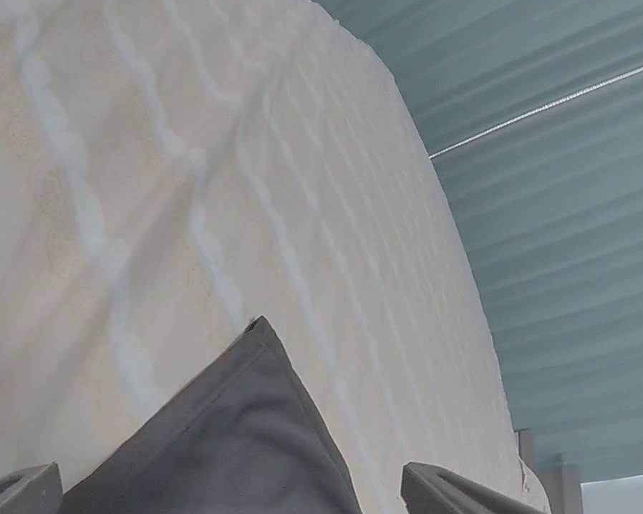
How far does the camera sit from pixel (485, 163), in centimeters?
143.8
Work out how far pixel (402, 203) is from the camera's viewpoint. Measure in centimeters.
66.1
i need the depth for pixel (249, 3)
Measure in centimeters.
41.0
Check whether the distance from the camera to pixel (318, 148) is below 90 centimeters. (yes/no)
Yes
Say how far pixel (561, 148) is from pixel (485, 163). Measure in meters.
0.299
